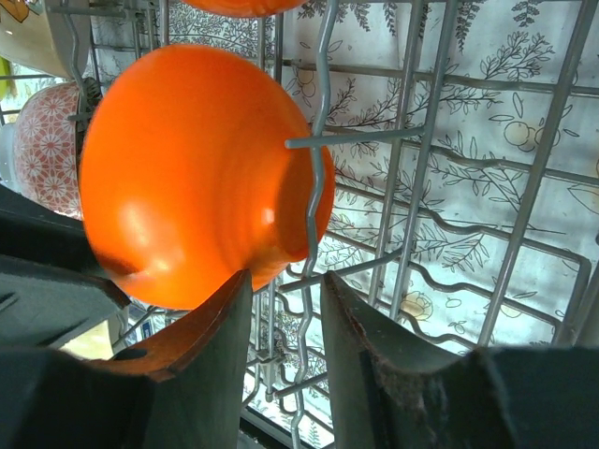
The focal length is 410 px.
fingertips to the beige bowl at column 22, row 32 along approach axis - 14.2 cm
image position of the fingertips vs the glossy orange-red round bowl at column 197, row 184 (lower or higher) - lower
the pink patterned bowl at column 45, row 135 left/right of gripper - left
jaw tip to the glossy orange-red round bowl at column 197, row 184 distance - 4.7 cm
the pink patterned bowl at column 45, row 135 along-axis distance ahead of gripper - 11.8 cm
